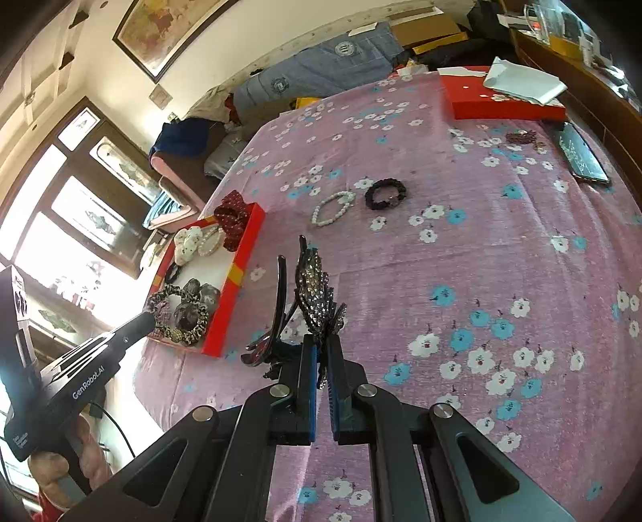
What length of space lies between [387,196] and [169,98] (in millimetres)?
3044

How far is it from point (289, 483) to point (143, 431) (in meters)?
2.23

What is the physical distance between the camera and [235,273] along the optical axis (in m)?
0.35

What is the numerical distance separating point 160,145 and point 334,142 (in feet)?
5.51

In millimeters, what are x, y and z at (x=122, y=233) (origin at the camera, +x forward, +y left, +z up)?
(2706, 2802, 626)

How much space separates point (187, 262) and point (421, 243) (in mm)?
432

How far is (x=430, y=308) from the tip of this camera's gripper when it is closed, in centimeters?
13.6

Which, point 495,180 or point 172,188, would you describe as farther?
point 172,188

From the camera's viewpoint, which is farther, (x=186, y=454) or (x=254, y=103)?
(x=254, y=103)

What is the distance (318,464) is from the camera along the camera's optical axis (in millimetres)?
184

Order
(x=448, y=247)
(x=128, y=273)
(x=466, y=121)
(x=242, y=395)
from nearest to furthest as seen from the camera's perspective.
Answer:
(x=448, y=247) → (x=242, y=395) → (x=466, y=121) → (x=128, y=273)

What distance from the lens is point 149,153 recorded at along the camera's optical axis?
4.748ft

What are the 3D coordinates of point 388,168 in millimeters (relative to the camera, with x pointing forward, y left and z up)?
(330, -106, 161)

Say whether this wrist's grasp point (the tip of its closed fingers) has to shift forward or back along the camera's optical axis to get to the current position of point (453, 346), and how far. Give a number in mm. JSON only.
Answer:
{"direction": "forward", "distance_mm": 57}

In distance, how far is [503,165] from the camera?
23.3 cm

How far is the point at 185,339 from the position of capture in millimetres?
313

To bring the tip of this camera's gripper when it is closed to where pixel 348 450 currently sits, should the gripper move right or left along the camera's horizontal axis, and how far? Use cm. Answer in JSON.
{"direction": "right", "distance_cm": 2.8}

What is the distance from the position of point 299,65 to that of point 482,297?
6.000ft

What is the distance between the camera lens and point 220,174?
164.8 cm

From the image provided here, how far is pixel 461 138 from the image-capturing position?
0.29 meters

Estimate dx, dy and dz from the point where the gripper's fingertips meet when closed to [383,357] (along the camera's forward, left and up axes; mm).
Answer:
(85, -60, -37)

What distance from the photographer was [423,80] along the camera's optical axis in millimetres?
420

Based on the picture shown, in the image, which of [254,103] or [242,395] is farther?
[254,103]

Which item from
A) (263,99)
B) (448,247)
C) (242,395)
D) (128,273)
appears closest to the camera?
(448,247)

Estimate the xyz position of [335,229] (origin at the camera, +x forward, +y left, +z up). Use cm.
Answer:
(32.3, -2.4, 6.4)

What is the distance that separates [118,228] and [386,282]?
12.593 ft

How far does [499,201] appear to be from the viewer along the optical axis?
0.720ft
